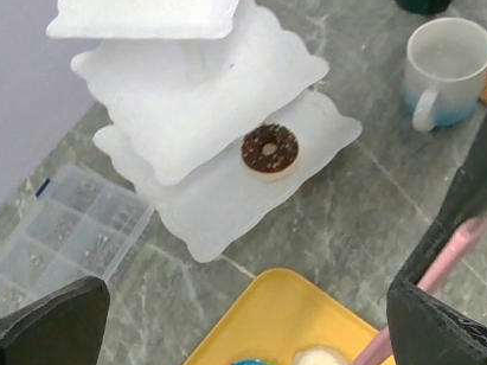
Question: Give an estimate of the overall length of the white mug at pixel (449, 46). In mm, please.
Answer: 116 millimeters

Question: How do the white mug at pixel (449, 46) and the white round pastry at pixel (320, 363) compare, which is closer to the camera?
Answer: The white round pastry

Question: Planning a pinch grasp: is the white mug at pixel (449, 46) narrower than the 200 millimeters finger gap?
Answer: Yes

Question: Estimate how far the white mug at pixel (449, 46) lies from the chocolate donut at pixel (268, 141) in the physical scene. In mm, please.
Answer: 228 millimeters

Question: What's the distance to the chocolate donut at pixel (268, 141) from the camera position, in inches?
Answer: 23.6 inches

